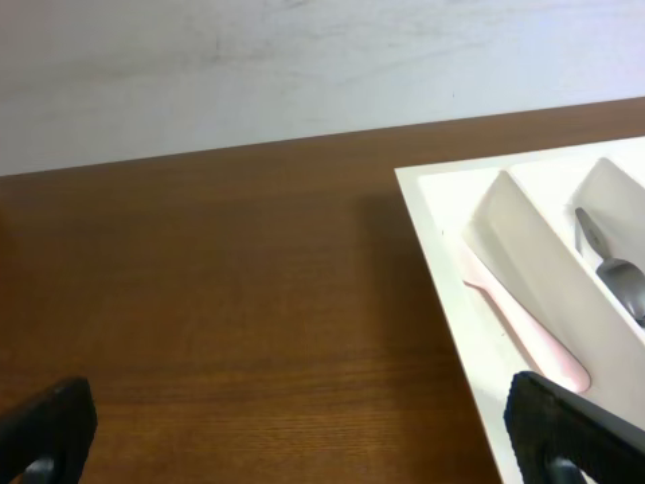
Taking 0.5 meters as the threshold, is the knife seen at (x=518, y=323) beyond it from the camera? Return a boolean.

False

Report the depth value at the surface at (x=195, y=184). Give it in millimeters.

About 537 millimeters

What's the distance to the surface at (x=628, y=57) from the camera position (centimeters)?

About 55.5 centimeters

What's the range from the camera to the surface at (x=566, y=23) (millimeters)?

About 534 millimeters

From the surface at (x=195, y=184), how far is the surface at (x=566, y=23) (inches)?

About 19.3 inches

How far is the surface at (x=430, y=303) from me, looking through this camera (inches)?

About 13.1 inches

